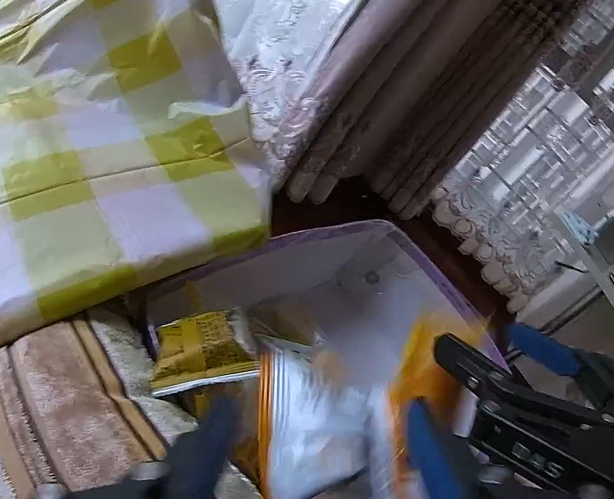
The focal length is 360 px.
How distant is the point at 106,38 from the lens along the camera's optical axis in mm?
252

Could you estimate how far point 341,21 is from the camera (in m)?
0.986

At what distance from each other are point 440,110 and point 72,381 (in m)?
1.534

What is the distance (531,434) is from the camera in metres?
0.105

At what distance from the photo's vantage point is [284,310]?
0.369 m

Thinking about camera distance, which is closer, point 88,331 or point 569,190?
point 88,331

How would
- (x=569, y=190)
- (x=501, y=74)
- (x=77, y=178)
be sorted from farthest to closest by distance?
(x=569, y=190), (x=501, y=74), (x=77, y=178)

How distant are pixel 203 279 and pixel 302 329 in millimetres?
157

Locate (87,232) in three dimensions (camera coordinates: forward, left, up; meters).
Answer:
(0.174, 0.121, 0.014)

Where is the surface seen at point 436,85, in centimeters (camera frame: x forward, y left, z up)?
(132.5, -51.9, 69.6)

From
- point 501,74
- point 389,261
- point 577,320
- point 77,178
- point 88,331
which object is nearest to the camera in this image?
point 88,331

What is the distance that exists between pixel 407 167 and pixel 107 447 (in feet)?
5.194

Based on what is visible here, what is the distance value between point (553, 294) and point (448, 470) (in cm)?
164.0

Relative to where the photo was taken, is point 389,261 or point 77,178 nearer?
point 77,178

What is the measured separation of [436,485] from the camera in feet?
0.234

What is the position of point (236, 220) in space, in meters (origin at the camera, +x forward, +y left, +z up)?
(0.239, 0.047, 0.020)

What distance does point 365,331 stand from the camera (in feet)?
1.419

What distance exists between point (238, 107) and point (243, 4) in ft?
2.356

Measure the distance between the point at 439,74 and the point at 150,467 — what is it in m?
1.563

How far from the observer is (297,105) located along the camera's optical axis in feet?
3.636

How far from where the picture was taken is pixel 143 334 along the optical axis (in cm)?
18.4

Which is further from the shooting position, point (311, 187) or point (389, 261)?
point (311, 187)

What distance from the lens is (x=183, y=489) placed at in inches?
2.51
